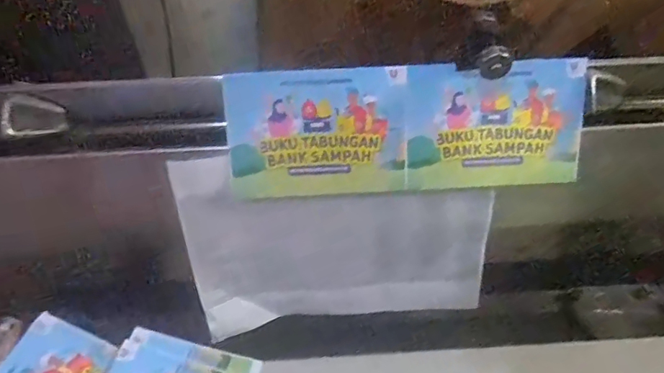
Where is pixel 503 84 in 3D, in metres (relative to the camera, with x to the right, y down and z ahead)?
(0.145, -0.086, 0.413)

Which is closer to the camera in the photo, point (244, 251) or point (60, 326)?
point (60, 326)

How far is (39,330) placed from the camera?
40.3 cm

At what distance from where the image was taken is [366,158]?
0.426 metres

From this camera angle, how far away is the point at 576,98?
16.54 inches

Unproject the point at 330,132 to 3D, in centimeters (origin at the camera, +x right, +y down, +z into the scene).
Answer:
(-0.1, -4.6, 41.9)

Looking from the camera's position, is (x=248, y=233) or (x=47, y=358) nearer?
(x=47, y=358)

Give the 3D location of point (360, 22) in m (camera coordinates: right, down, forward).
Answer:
(0.055, -0.318, 0.947)

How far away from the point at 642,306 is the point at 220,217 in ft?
1.701

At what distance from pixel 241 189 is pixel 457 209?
20.7 centimetres

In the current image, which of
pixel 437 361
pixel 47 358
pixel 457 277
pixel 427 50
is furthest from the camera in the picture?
pixel 427 50

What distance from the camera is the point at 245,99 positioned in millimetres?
410

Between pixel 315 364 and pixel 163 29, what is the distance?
683mm

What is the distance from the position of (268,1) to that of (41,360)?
73.2 cm

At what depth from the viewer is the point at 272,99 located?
411 mm

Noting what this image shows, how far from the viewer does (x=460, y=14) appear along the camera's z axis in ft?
2.766

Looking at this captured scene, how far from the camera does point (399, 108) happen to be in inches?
16.38

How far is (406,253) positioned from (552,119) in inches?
7.41

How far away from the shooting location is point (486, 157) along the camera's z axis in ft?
1.412

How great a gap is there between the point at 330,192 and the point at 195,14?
596 mm

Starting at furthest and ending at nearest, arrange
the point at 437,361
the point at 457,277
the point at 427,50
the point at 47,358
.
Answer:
1. the point at 427,50
2. the point at 457,277
3. the point at 437,361
4. the point at 47,358

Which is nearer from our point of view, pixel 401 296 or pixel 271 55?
pixel 401 296

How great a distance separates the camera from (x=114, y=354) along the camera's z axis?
41.1 centimetres
